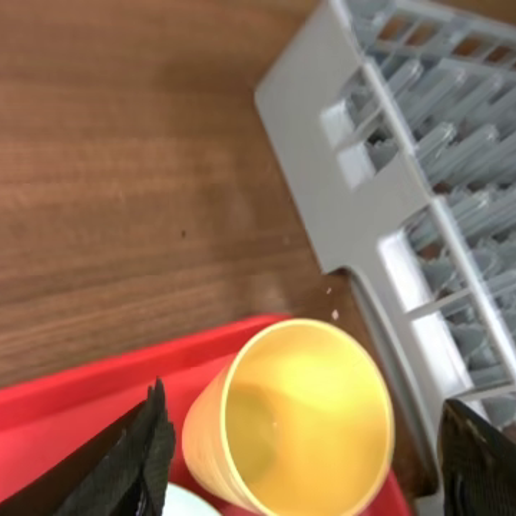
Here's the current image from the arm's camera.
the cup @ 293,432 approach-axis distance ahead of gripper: 98 mm.
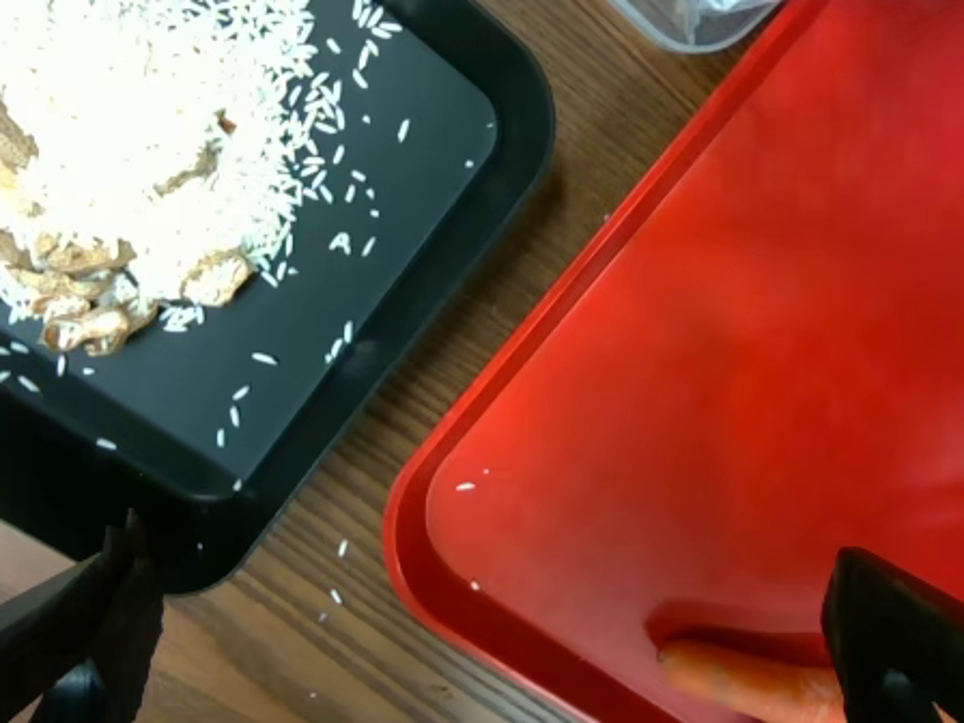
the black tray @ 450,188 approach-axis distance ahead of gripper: 144 mm.
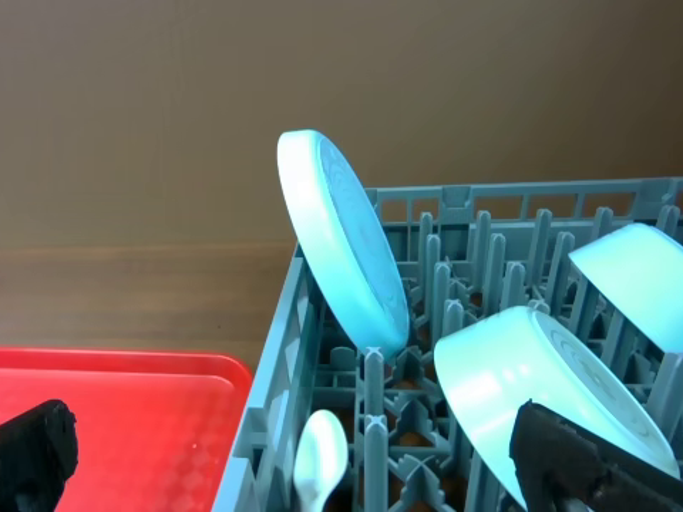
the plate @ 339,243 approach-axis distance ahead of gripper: 173 mm.
